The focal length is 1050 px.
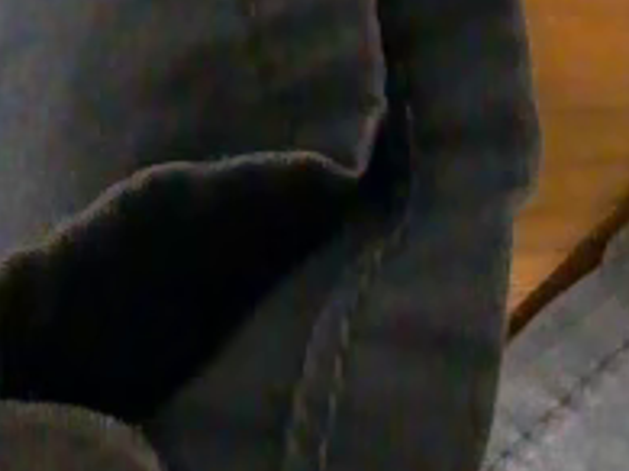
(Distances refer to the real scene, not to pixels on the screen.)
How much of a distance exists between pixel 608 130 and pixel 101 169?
0.057m

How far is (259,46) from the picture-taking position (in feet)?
0.381

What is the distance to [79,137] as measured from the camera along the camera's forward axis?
0.389ft

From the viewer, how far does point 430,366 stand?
12.4 centimetres

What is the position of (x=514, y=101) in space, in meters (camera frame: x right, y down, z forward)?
(0.022, -0.014, 0.118)

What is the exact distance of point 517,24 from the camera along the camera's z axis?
0.382 feet

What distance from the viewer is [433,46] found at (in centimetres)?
11.6

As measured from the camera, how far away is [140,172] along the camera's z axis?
11.9 cm

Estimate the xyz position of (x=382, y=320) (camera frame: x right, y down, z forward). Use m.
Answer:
(0.008, 0.010, 0.123)

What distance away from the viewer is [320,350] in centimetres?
12.4

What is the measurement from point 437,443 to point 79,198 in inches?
2.02

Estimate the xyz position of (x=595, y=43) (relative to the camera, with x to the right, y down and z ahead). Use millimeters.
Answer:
(30, -20, 117)

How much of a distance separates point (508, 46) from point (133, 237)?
4.6 cm

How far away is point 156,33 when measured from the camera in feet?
0.381

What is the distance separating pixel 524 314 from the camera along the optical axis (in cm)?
12.4

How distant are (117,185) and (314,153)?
2.3cm
